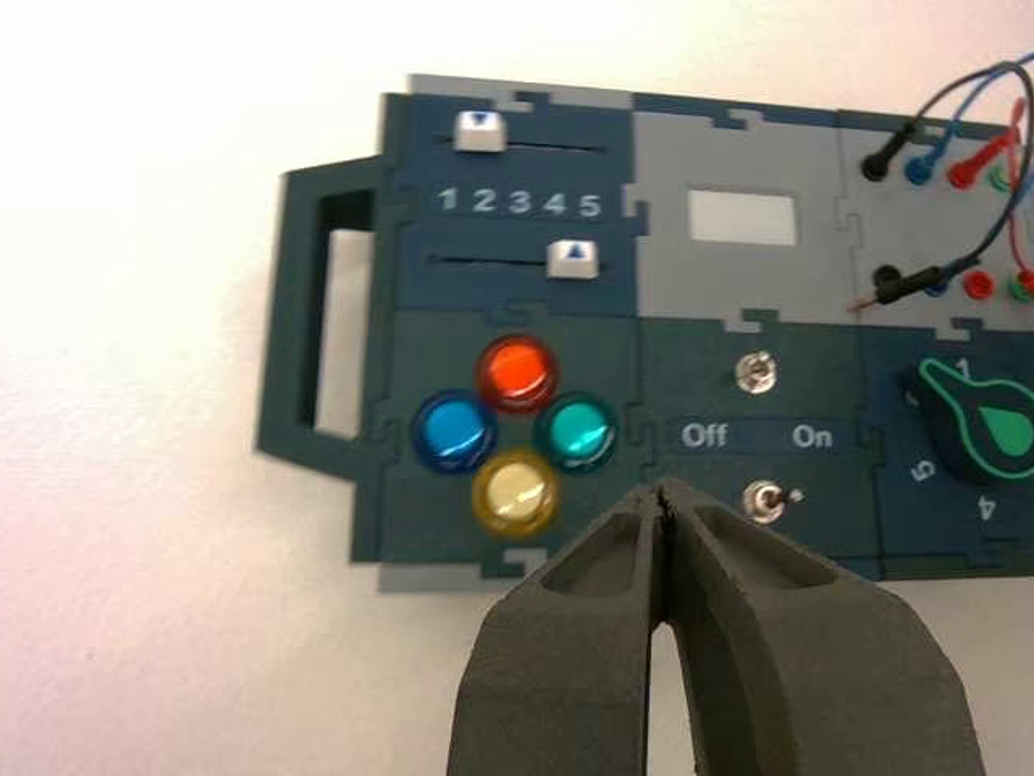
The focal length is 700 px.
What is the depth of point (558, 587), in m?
0.090
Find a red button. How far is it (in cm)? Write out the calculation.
Location: (516, 367)
Endpoints: (477, 373), (556, 373)
Span in the image = 556 - 477 = 79 px
Actual span ~ 3.0 cm
Distance = focal length * actual span / span in the image = 700 * 3.0 / 79 = 26.6 cm
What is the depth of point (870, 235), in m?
0.318
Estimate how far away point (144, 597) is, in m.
0.315
